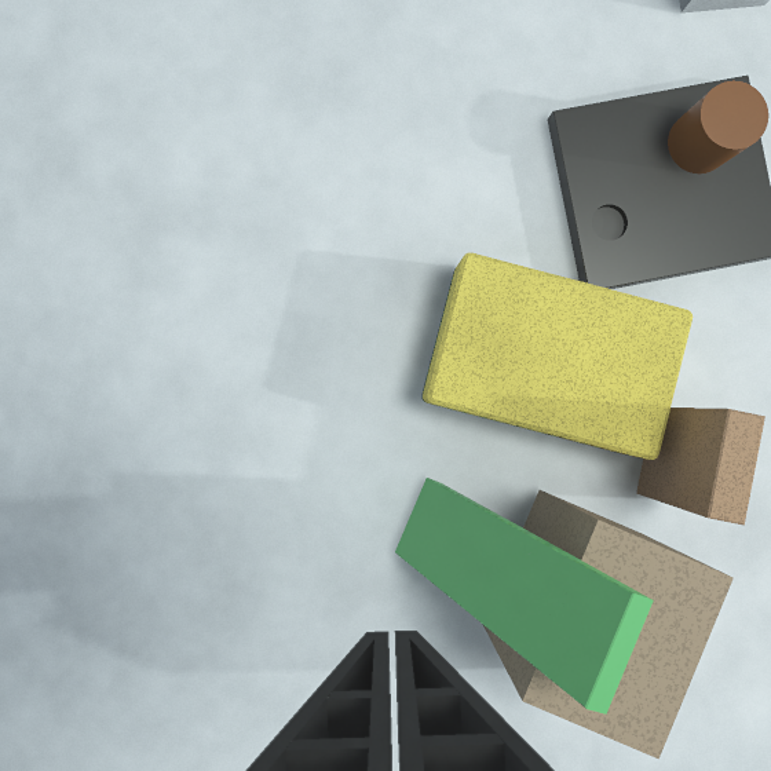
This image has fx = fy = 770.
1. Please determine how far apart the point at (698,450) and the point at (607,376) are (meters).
0.053 meters
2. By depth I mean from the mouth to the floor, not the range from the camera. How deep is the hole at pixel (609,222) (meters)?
0.006 meters
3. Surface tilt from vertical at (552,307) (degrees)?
90 degrees
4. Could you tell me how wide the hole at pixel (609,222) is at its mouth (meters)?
0.019 meters
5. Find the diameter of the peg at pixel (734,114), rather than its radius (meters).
0.032 meters
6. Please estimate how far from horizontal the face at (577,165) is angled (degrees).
0 degrees
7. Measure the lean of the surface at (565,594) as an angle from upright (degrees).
25 degrees
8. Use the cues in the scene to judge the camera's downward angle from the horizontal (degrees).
88 degrees
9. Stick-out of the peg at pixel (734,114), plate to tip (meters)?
0.039 meters
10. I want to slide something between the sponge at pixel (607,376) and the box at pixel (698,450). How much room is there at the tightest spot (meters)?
0.006 meters
